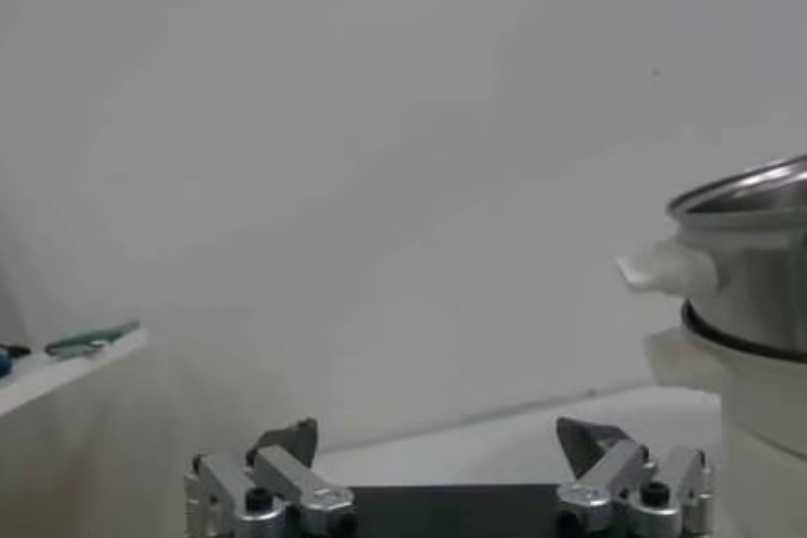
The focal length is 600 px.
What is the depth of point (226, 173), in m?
0.686
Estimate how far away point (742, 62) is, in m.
0.595
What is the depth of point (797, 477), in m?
0.305
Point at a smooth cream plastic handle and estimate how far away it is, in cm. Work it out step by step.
Pixel: (669, 268)
Edge pixels: (618, 269), (717, 269)
Size in the image = 717 − 618 = 99 px
Actual size ≈ 5.3 cm
Depth = focal length × actual size / size in the image = 600 × 5.3 / 99 = 32.1 cm
